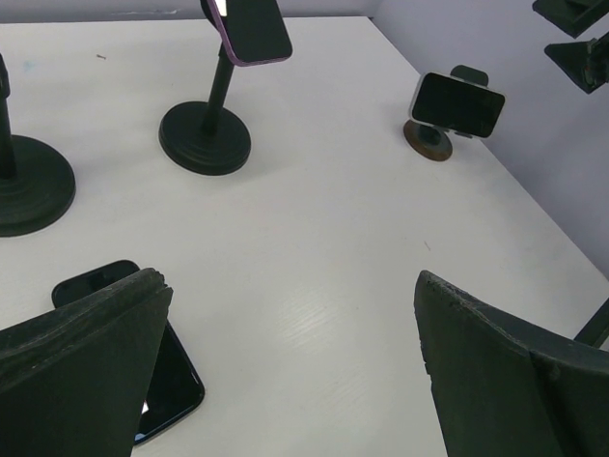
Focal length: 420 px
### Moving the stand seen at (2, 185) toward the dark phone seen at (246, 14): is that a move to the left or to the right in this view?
Right.

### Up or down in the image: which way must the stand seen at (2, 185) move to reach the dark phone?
Up.

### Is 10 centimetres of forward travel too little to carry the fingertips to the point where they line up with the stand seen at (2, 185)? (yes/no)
Yes.

